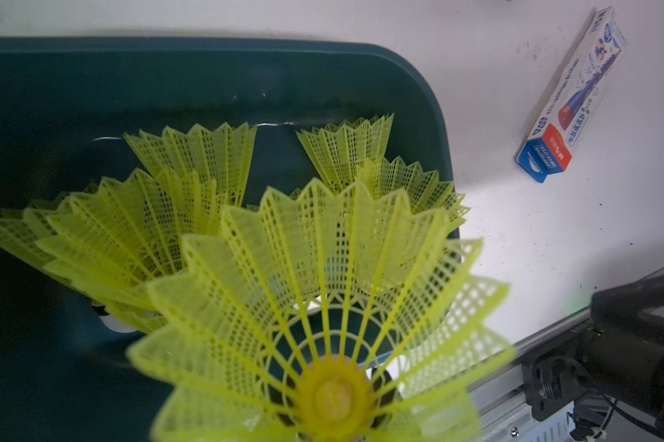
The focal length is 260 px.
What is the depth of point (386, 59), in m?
0.143
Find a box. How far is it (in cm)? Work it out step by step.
Position in the image: (544, 156)
Edges: (533, 177), (615, 23)
Apparent size = √((615 - 533)² + (177 - 23)²) = 174 px
True size ≈ 19.5 cm
Distance = focal length · true size / apparent size = 260 · 19.5 / 174 = 29.1 cm
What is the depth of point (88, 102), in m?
0.130
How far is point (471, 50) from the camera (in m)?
0.243
